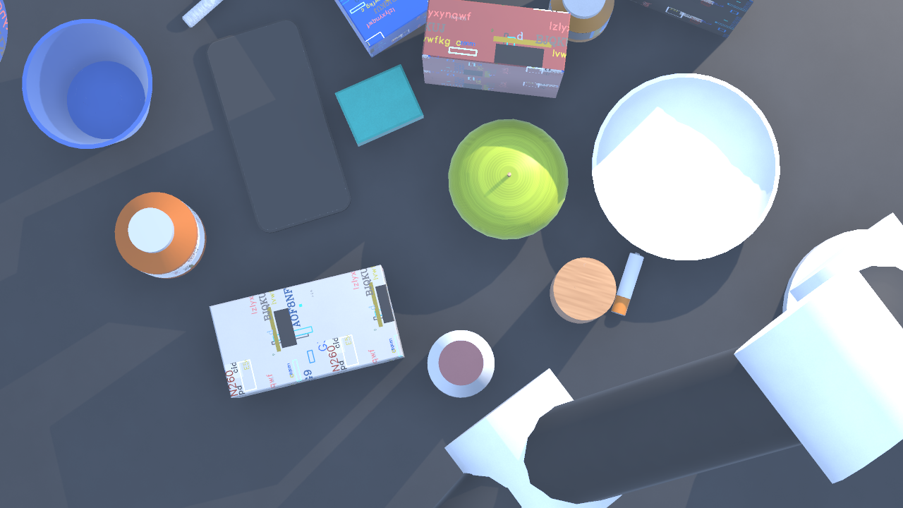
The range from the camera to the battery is 2.16 m.
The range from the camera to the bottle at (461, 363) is 2.03 m.
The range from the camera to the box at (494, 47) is 2.00 m.
